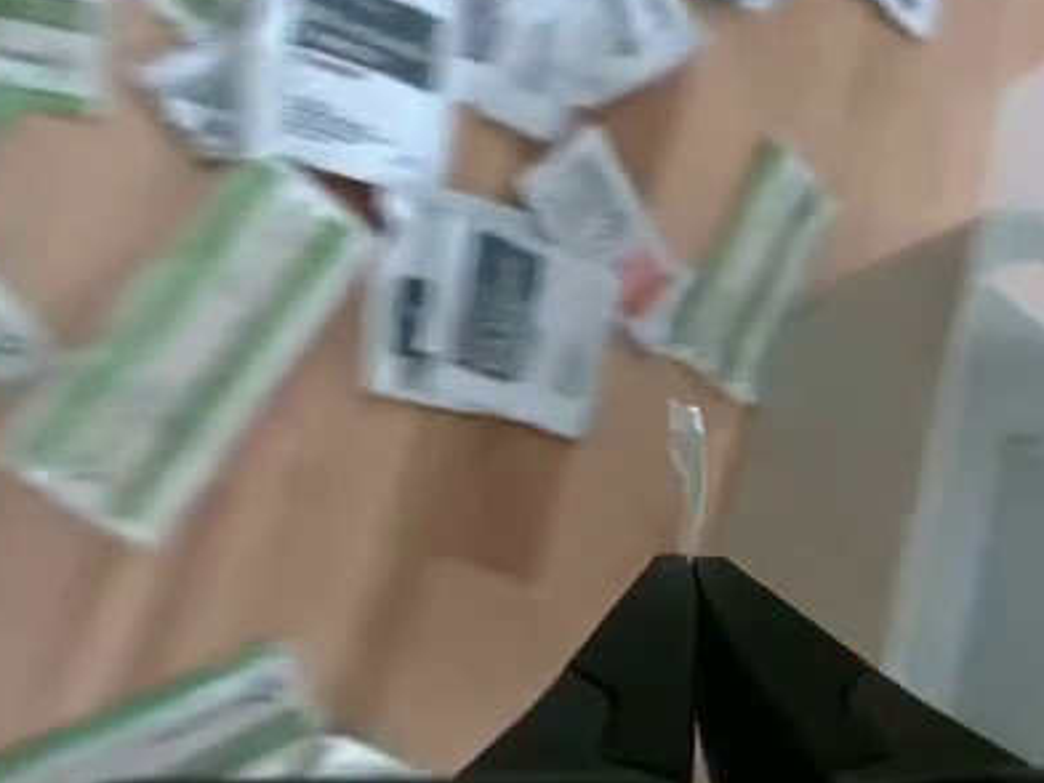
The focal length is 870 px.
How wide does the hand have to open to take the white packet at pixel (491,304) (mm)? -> 64
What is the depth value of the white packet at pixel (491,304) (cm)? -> 21.9
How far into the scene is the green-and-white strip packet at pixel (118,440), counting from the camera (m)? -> 0.175
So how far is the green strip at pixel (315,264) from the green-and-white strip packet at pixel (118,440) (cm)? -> 5.7
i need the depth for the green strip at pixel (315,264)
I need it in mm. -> 198
